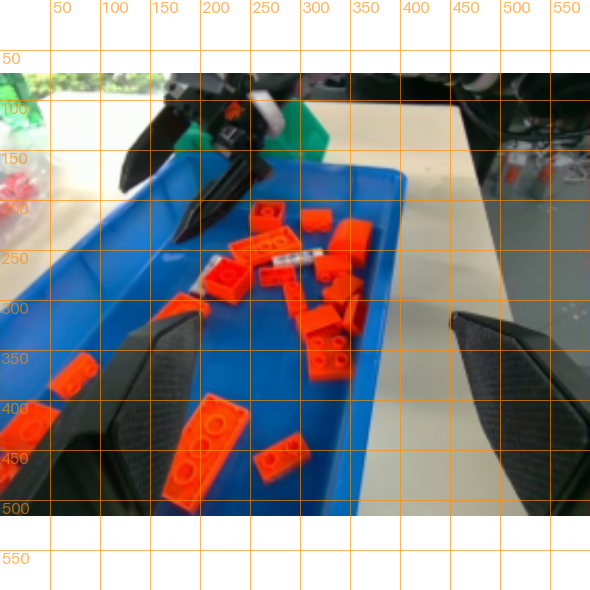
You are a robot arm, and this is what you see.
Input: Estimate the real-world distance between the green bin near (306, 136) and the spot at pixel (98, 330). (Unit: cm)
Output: 32.0 centimetres.
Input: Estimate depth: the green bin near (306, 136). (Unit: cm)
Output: 43.7 centimetres.
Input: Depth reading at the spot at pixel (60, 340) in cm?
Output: 24.6 centimetres.
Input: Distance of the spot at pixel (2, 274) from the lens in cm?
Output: 32.6 centimetres.
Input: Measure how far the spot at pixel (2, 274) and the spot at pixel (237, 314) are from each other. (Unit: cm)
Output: 23.1 centimetres.
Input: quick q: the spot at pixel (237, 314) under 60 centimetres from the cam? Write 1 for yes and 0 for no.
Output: 1
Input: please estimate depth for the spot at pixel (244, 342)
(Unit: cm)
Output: 25.8 centimetres.
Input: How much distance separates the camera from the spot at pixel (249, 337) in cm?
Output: 26.1 centimetres.
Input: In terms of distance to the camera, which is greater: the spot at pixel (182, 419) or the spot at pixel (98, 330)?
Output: The spot at pixel (98, 330).
